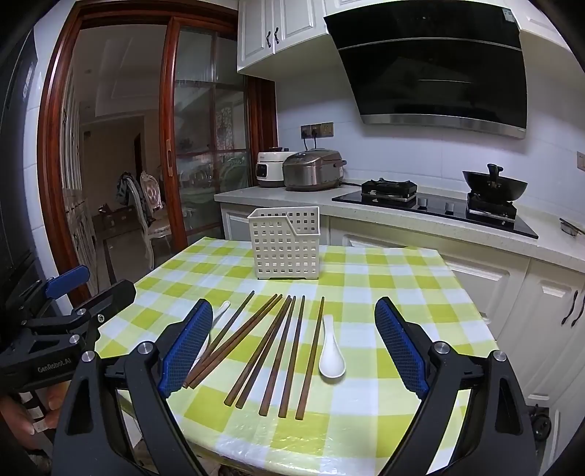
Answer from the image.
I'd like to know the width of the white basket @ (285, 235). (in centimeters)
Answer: 14.1 cm
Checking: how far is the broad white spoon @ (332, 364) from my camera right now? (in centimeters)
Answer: 26.2 cm
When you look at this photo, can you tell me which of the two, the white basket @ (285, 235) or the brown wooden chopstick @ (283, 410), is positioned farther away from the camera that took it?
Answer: the white basket
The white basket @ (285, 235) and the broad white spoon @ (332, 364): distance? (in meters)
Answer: 0.274 m
